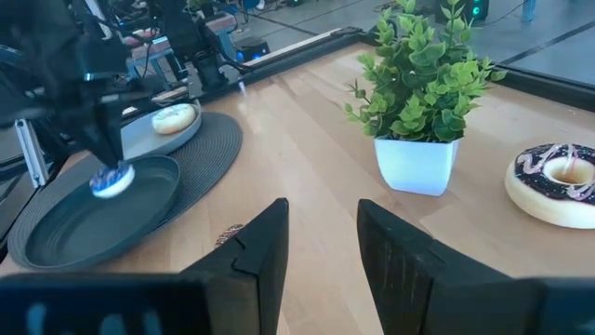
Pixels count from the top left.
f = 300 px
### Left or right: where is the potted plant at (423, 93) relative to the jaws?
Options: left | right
right

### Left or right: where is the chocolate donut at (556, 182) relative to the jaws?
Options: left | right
right

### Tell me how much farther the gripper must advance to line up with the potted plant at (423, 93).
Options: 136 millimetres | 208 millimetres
136 millimetres

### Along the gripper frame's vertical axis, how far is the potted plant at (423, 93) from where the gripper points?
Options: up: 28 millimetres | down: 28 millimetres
up: 28 millimetres

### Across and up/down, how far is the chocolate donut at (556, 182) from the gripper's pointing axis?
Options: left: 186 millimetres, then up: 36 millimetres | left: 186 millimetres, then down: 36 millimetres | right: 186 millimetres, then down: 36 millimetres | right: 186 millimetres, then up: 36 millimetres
right: 186 millimetres, then down: 36 millimetres

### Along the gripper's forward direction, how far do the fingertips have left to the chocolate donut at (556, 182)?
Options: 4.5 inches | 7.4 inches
4.5 inches

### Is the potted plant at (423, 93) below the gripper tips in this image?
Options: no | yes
no

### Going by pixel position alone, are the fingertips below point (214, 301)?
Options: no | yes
no

